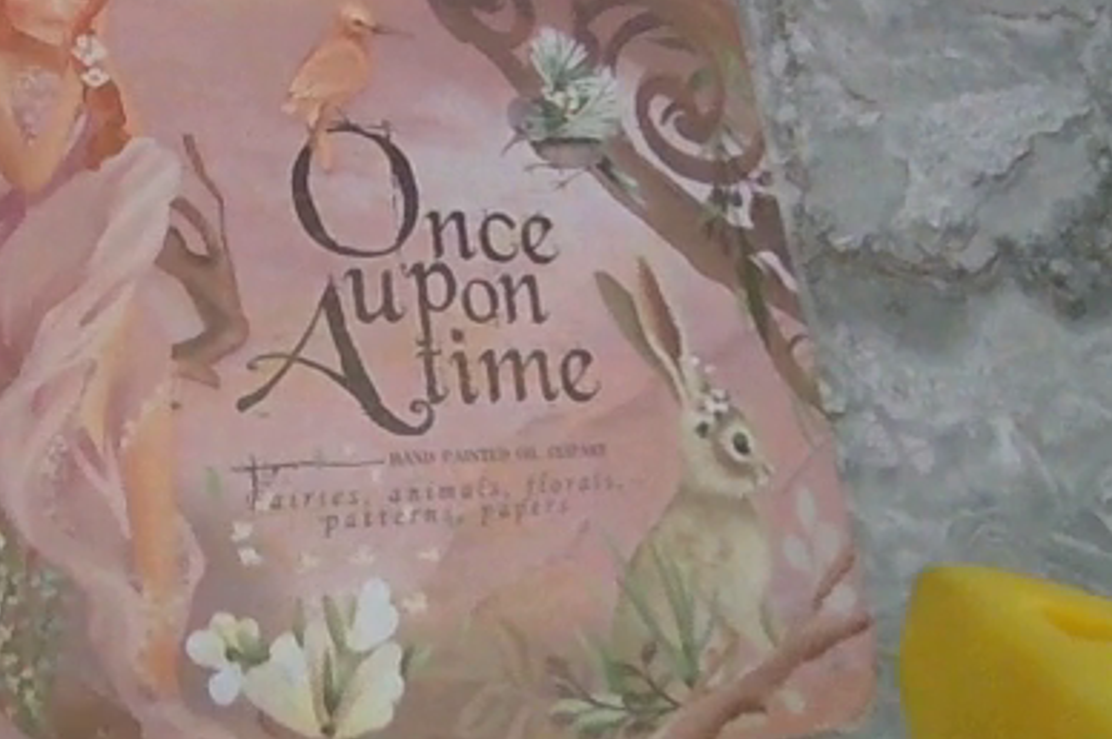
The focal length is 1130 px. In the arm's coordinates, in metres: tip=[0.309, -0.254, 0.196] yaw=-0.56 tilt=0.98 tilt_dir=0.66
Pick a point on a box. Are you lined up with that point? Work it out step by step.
Box: at (199, 93)
Going straight down, the gripper lands at: (145, 680)
Error right in the picture ≈ -0.001 m
Error up in the picture ≈ 0.100 m
Picture right, in the arm's axes = (cos(yaw), sin(yaw)) = (cos(-0.56), sin(-0.56)) = (0.847, -0.531)
Picture up, in the arm's axes = (-sin(yaw), cos(yaw)) = (0.531, 0.847)
Move = error right × picture right + error up × picture up = -0.001 × (0.847, -0.531) + 0.100 × (0.531, 0.847) = (0.052, 0.085) m
Target = tip + move = (0.309, -0.254) + (0.052, 0.085) = (0.361, -0.169) m
Length of the move = √(0.052² + 0.085²) = 0.100 m
Lined up (within 0.02 m)? 0.100 ≥ 0.02, so no
